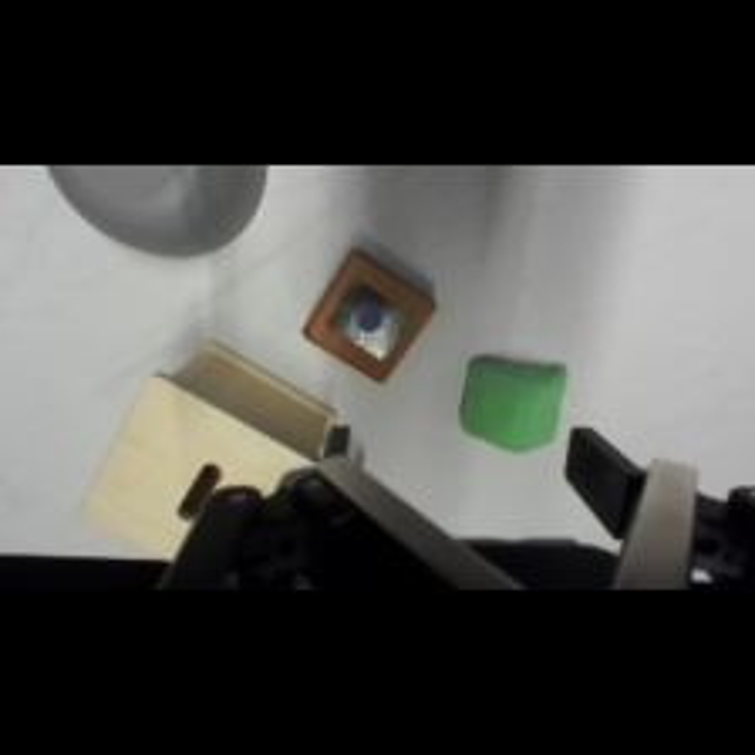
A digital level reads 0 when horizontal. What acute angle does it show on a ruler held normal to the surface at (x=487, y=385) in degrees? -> 62 deg
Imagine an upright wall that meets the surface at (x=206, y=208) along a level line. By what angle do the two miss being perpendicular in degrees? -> 45 deg
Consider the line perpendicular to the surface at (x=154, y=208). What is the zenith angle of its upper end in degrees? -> 24 deg
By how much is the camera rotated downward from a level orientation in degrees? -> 72 deg
